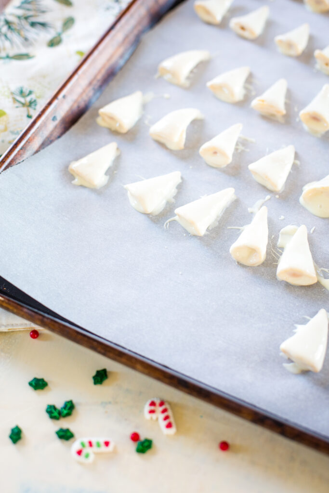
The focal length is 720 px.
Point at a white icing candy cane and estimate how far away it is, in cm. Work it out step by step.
Pixel: (90, 448)
Edge pixels: (71, 453), (113, 443)
Size in pixels = sqrt((113 - 71)^2 + (453 - 443)^2) = 43 px
True size: about 2.0 cm
Distance from the camera = focal length * true size / size in pixels = 720 * 2.0 / 43 = 33.5 cm
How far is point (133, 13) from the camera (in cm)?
45.0
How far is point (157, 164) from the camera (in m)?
0.40
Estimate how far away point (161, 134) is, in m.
0.41
